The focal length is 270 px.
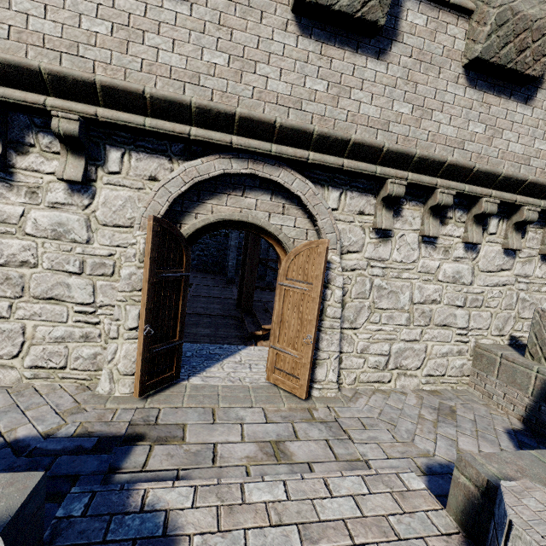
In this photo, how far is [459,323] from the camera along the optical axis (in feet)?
18.6

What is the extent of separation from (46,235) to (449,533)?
564 centimetres

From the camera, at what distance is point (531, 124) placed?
197 inches

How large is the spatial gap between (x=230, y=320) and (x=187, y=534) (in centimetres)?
717

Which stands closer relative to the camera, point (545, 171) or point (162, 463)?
point (162, 463)

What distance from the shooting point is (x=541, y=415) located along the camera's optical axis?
4594mm

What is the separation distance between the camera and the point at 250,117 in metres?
3.96

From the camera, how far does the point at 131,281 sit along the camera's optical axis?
4.04 m

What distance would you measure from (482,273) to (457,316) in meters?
1.03

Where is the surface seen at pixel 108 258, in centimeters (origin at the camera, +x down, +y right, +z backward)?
(-22, -251, -418)

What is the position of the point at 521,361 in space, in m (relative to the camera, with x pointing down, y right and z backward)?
(1.60, 4.51, -4.95)

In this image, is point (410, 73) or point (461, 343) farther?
point (461, 343)

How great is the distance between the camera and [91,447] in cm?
314

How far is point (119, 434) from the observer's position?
340cm

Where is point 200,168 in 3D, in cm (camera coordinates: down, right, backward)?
(-159, -110, -416)

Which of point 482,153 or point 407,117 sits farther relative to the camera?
point 482,153

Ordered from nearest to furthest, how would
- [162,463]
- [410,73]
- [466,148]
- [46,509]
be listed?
[46,509]
[162,463]
[410,73]
[466,148]

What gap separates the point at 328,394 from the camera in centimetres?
486

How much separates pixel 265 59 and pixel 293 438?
5.38m

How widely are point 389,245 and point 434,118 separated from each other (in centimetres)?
222

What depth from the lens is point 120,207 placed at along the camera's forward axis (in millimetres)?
4133

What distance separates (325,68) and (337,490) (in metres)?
5.30

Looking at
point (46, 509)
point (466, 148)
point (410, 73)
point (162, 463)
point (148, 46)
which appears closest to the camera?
point (46, 509)
